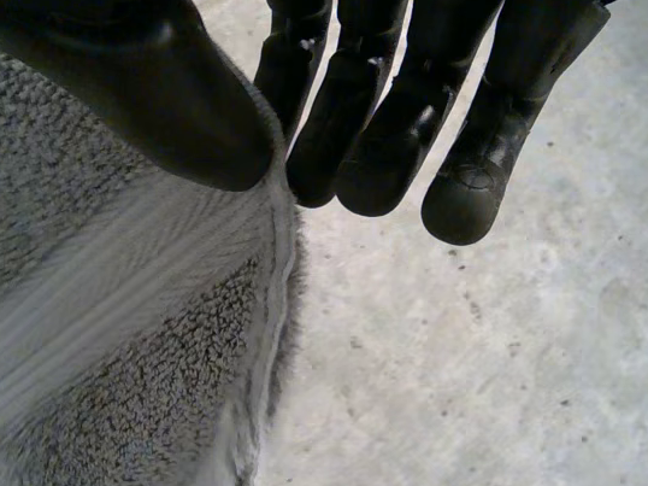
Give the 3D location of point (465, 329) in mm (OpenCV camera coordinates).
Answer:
(178, 110, 604)

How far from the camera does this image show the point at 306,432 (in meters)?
0.522

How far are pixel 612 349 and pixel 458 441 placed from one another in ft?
0.866

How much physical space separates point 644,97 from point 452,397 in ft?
1.878

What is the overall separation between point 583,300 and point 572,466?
0.214m

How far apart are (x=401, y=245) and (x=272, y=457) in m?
0.291

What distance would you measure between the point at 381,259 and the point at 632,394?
1.299 ft

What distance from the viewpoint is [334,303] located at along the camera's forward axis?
0.563 meters

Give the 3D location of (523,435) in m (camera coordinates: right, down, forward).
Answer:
(0.249, 0.241, 0.597)

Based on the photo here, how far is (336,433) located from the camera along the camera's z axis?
53.1 cm

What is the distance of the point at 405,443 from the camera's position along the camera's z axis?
21.72 inches

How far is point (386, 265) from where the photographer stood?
59.1cm

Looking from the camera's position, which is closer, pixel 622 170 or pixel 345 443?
pixel 345 443

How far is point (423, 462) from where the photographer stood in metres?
0.553

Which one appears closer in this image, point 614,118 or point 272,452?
point 272,452

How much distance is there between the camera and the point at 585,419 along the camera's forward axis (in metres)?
0.624

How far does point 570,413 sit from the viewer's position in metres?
0.620

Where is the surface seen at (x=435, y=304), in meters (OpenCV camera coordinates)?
(0.139, 0.077, 0.599)

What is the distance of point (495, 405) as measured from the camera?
1.951 feet

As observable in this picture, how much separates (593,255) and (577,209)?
68mm
